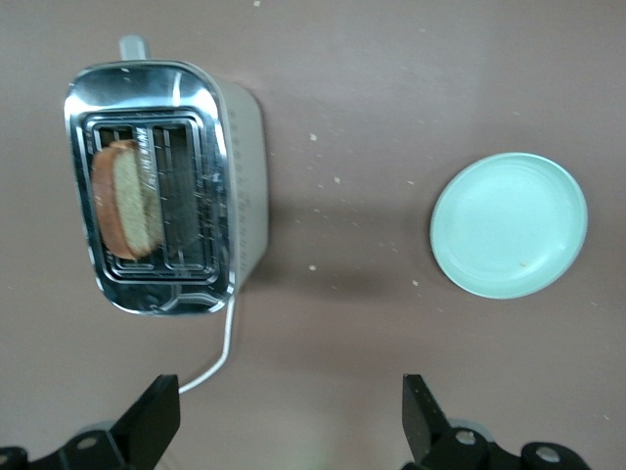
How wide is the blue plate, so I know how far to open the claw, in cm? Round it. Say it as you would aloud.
twenty centimetres
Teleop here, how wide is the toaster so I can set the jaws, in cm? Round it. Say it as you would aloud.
twenty-one centimetres
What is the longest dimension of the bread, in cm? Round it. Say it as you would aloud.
eleven centimetres
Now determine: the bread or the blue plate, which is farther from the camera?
the blue plate
